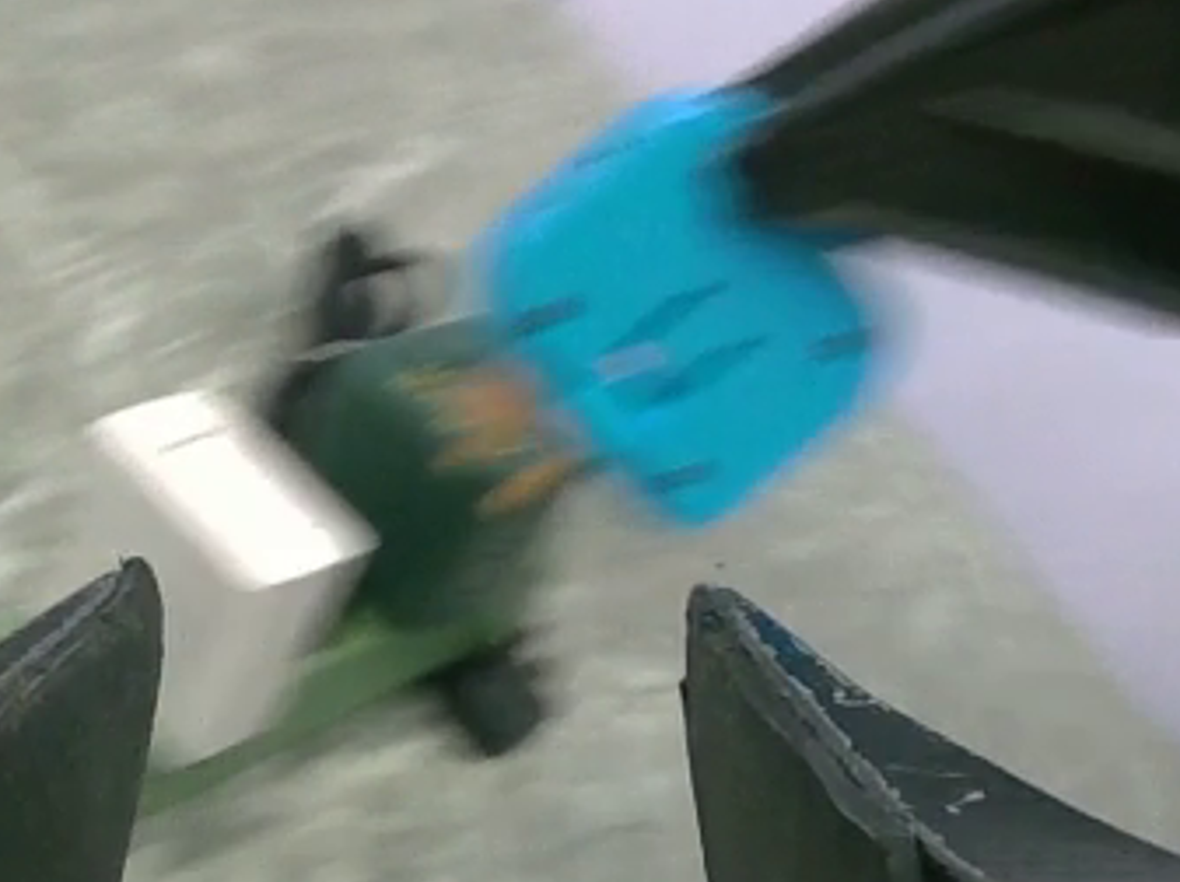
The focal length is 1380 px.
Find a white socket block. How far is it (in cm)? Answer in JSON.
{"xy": [257, 551], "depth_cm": 27.1}
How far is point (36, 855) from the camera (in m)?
0.108
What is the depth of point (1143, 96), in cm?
20.3
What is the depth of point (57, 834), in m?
0.113
